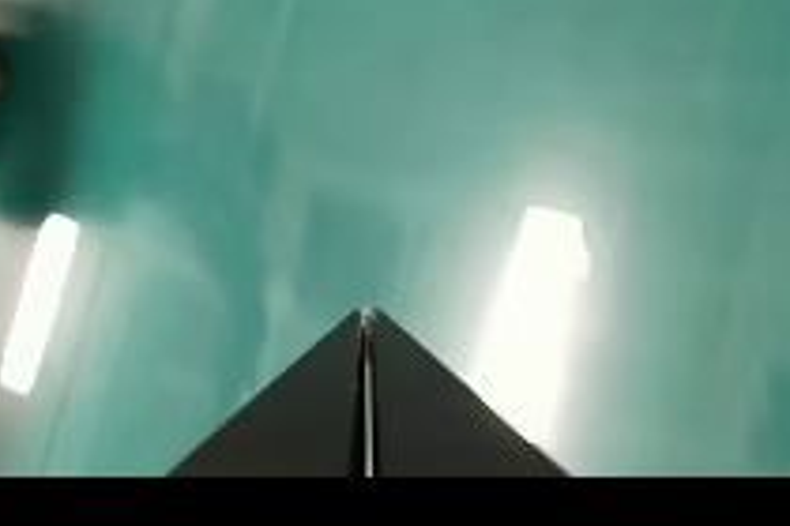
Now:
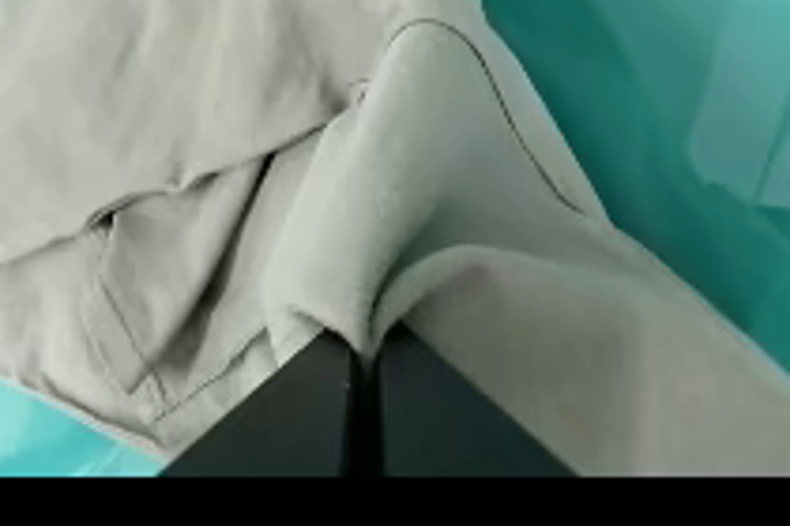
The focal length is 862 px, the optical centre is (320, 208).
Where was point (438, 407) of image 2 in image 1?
on the gripper
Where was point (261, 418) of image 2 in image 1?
on the gripper
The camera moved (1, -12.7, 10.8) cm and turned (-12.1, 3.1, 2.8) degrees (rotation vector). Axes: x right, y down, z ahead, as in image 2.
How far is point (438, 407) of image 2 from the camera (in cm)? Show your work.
Same point in image 1: it moves with the camera, so can't triangulate
Estimated depth ≈ 12.3 cm
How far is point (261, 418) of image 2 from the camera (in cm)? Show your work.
Same point in image 1: it moves with the camera, so can't triangulate
Estimated depth ≈ 11.9 cm
